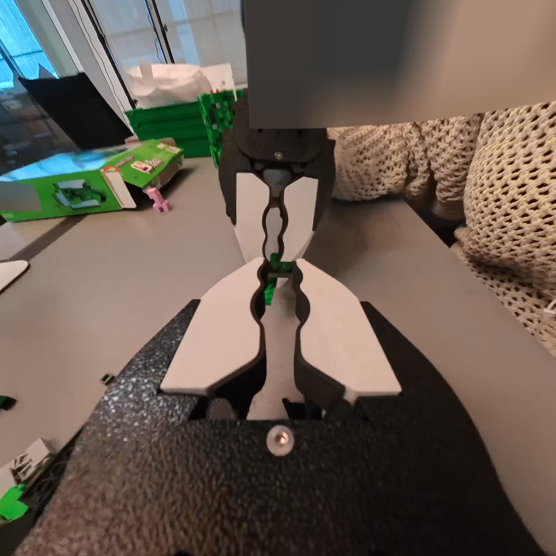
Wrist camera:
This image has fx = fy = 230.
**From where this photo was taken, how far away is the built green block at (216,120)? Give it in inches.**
That's 18.5 inches.

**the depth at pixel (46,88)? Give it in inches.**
Roughly 40.7 inches.

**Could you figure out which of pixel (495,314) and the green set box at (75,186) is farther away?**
Looks like the green set box at (75,186).

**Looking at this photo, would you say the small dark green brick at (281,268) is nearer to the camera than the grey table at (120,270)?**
Yes.

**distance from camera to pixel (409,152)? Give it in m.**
The depth is 0.303 metres.

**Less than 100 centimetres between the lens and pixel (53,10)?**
No.

